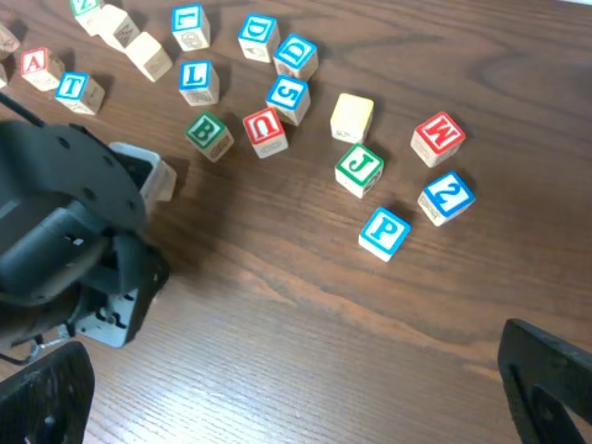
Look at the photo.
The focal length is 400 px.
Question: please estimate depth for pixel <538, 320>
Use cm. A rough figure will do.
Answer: 32

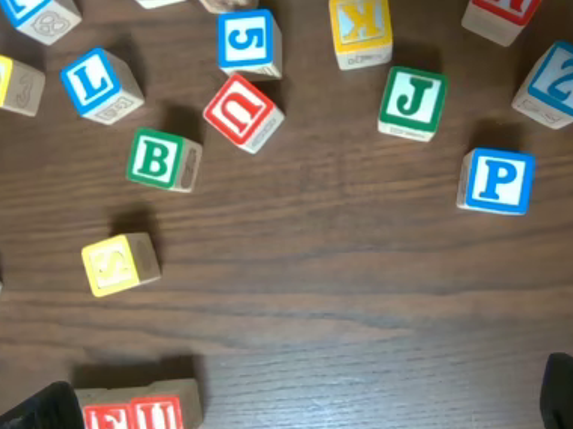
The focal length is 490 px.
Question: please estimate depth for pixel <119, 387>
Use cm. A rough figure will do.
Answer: 31

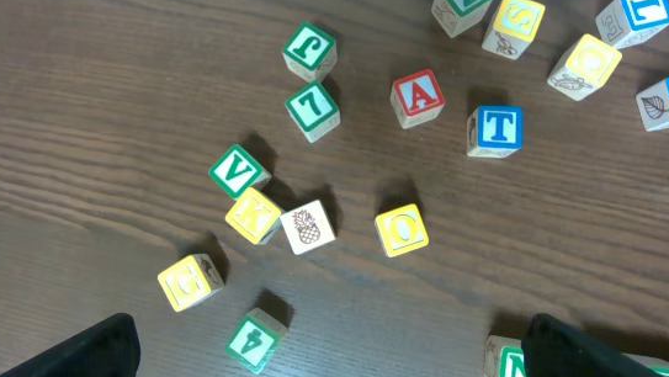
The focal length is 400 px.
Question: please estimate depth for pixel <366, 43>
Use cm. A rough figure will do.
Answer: 33

